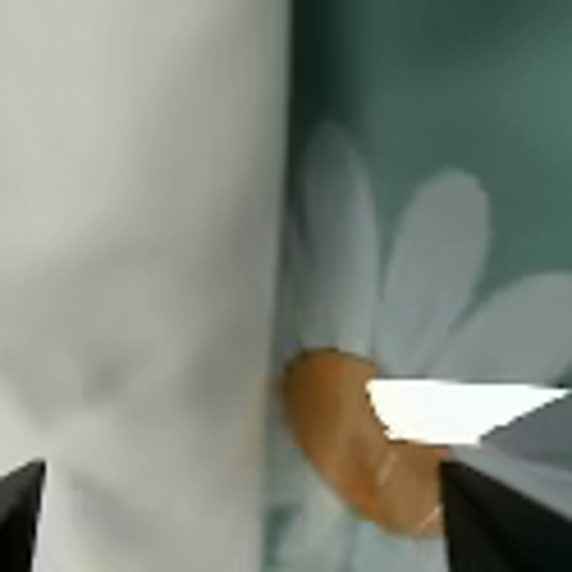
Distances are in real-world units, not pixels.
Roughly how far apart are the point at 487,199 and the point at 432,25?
27 mm

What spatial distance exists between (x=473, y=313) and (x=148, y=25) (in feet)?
0.224

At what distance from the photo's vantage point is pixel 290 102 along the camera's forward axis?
175 mm

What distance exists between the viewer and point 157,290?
18.2cm

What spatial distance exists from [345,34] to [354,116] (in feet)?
0.044

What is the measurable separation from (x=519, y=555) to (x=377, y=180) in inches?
2.44

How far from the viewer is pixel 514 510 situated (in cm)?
17.0

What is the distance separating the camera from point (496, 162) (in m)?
0.153

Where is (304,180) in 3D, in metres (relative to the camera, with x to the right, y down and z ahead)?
(0.003, -0.018, 0.182)

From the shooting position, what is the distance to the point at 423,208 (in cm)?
16.7

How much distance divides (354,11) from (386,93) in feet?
0.043

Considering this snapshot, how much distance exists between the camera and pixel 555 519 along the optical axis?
0.166 meters

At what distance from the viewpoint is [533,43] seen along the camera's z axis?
0.456 ft

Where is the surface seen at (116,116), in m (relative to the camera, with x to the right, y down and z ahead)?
(-0.027, -0.027, 0.166)

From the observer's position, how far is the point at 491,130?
0.493 feet

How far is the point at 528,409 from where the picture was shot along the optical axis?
0.172 metres

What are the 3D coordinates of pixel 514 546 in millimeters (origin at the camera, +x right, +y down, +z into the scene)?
(34, 39, 160)

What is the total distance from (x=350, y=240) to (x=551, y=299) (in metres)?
0.038
